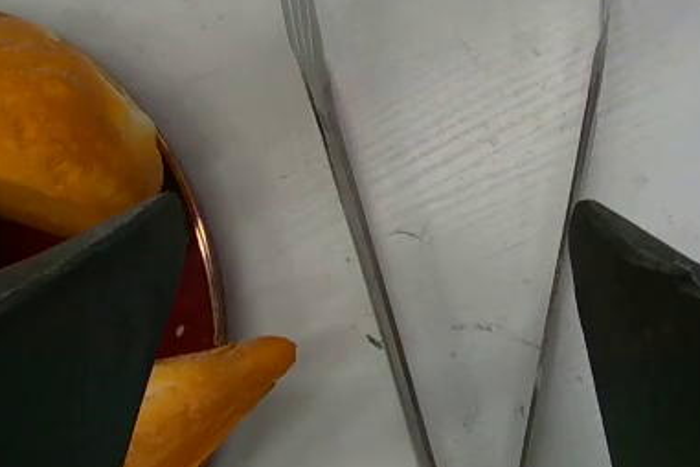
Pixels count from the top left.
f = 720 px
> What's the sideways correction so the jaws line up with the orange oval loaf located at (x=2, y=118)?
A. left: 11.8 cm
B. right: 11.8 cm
A
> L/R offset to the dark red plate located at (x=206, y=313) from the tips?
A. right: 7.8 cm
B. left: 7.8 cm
B
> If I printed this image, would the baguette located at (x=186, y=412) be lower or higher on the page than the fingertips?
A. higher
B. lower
B
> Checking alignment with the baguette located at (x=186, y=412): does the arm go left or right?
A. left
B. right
A
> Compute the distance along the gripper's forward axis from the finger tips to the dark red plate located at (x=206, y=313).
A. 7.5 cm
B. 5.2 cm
B
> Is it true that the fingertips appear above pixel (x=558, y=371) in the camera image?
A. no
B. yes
B
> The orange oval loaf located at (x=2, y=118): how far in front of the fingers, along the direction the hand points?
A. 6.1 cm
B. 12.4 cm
A
